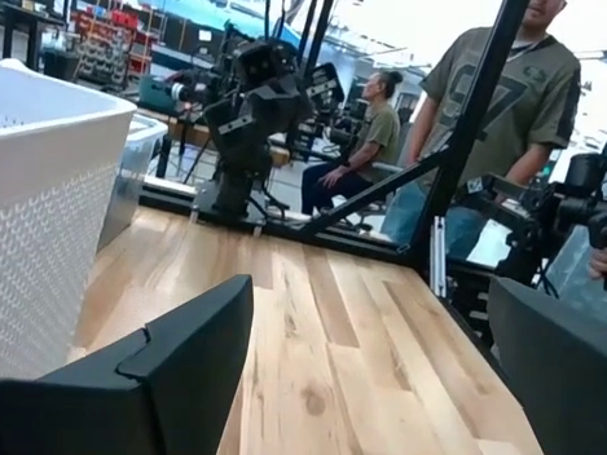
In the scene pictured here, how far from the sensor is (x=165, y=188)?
730 millimetres

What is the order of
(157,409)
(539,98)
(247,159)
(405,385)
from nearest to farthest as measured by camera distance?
(157,409)
(405,385)
(247,159)
(539,98)

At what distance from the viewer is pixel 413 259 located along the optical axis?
79.1 cm

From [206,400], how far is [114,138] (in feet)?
0.58

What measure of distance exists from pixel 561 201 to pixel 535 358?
2.795 ft

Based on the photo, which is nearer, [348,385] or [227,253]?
[348,385]

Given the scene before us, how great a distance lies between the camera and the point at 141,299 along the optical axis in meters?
0.44

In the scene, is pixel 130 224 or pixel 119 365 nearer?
pixel 119 365

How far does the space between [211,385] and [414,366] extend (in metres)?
0.42

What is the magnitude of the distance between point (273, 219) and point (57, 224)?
0.56m

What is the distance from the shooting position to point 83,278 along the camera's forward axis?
10.09 inches

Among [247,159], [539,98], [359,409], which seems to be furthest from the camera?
[539,98]

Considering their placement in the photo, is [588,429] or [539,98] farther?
[539,98]

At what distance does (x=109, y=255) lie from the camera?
1.648 ft

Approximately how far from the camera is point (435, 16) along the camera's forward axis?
9.676 feet

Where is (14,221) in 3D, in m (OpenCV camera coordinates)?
(-0.100, -0.002, 0.153)

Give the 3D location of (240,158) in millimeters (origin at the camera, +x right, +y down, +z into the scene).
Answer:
(-100, -111, 684)

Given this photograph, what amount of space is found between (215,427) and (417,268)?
746 mm

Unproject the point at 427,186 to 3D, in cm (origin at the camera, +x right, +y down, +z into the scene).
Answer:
(24.1, -7.9, 79.5)

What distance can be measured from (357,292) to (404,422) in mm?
242

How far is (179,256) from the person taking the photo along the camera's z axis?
54.7 cm

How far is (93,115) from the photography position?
188 mm

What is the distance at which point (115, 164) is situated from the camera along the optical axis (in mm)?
239
